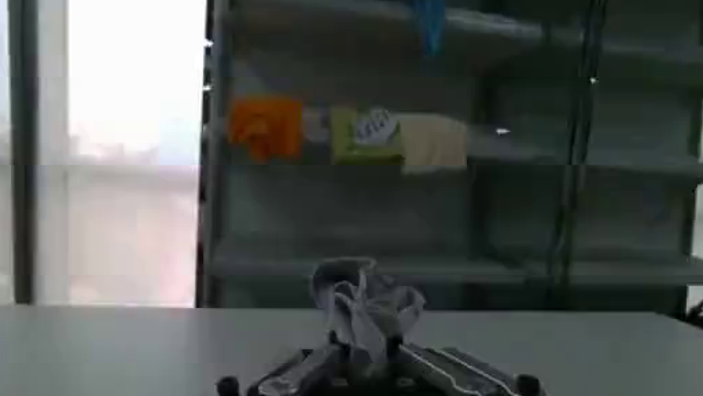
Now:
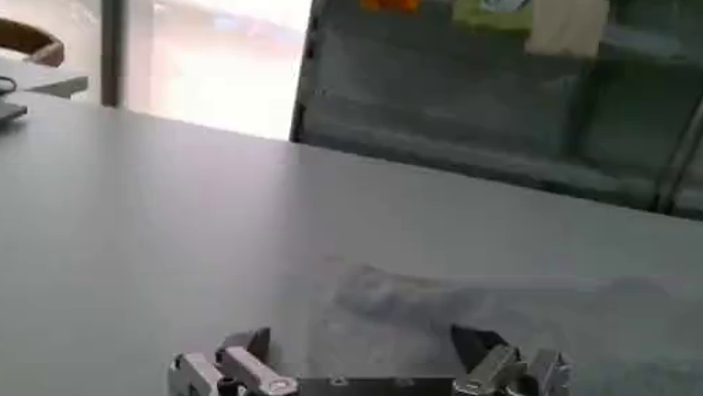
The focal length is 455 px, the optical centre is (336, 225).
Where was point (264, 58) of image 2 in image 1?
[178, 207]
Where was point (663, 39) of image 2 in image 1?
[520, 145]
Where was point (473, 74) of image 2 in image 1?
[373, 194]
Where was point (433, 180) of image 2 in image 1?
[302, 324]
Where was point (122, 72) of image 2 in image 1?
[37, 241]
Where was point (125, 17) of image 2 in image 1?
[37, 189]
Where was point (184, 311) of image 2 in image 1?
out of view
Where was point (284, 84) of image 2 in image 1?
hidden
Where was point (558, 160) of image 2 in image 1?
[463, 260]
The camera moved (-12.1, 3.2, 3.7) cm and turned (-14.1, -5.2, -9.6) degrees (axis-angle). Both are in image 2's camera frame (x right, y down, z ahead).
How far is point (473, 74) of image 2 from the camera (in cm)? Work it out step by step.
Same point in image 1: (373, 194)
Lens distortion: small
Corrected for the turn = (373, 194) rotated by (14.1, 5.2, 9.6) degrees = (433, 87)
Parallax in x = 433 - 473 = -40 px
Pixels from centre = 433 - 336 = 97 px
Depth = (focal length × move right - pixels from centre × move ahead) / parallax = (455 × (-12.1) - 97 × 3.7) / (-40) = (-5505.5 - 358.9) / (-40) = -5864.4 / (-40) = 146.6 cm
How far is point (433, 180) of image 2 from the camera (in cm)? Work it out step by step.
Same point in image 1: (302, 324)
Lens distortion: small
Corrected for the turn = (302, 324) rotated by (14.1, 5.2, 9.6) degrees = (337, 207)
Parallax in x = 337 - 433 = -96 px
Pixels from centre = 337 - 336 = 1 px
Depth = (focal length × move right - pixels from centre × move ahead) / parallax = (455 × (-12.1) - 1 × 3.7) / (-96) = (-5505.5 - 3.7) / (-96) = -5509.2 / (-96) = 57.4 cm
